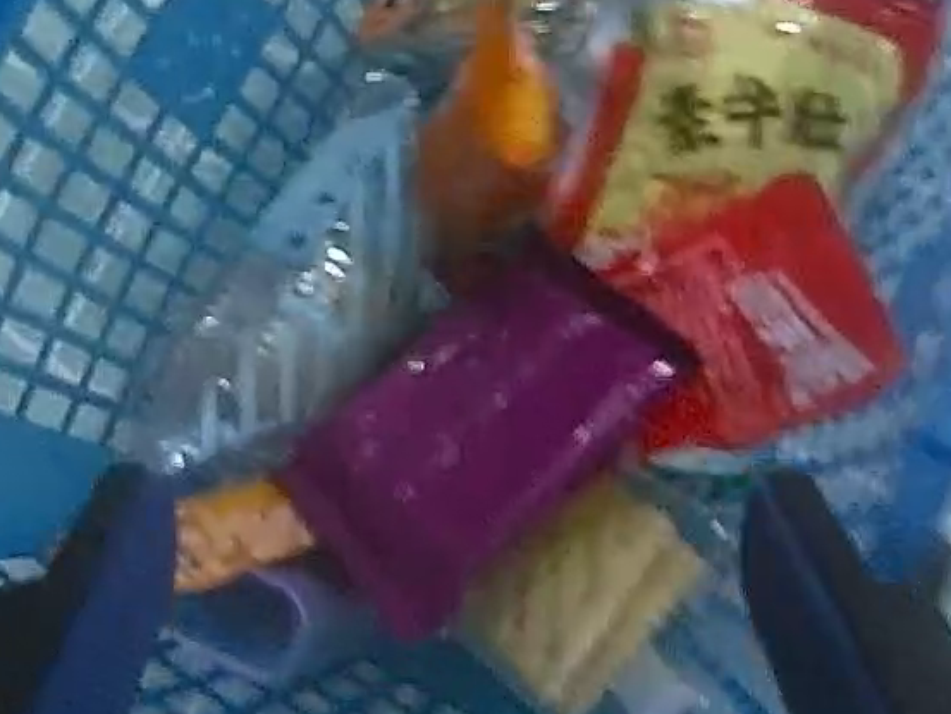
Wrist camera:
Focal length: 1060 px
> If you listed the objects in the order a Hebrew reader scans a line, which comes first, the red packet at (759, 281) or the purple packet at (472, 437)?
The red packet.
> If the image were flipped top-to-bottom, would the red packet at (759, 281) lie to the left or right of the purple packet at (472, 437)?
Right.
